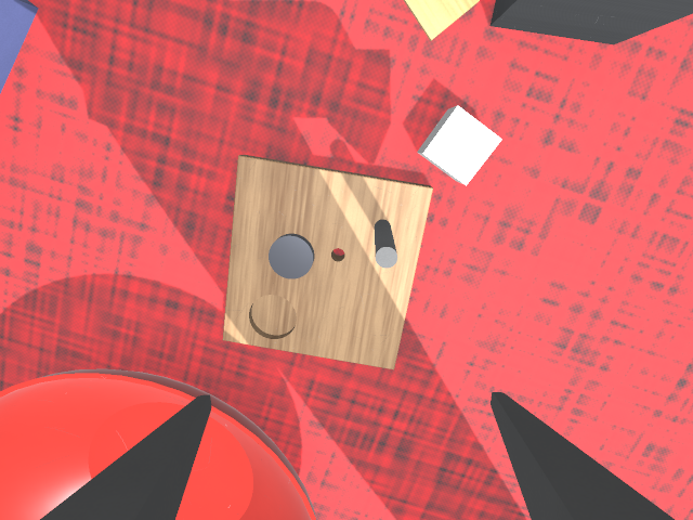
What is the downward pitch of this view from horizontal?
74°.
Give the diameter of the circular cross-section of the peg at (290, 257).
2.6 centimetres.
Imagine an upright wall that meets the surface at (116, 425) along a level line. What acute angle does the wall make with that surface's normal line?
0°.
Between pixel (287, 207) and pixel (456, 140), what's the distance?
9.8 centimetres.
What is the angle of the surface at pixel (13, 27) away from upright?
0°.
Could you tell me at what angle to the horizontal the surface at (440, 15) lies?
0°.
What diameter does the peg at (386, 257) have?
0.9 centimetres.
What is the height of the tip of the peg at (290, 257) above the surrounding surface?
0.6 centimetres.
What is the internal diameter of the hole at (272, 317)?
3.0 centimetres.
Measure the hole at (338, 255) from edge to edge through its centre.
0.8 centimetres.
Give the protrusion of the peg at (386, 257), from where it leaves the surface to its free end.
6.4 centimetres.
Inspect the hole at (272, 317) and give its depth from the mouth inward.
0.6 centimetres.
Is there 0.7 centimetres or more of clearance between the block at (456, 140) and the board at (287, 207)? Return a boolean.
True
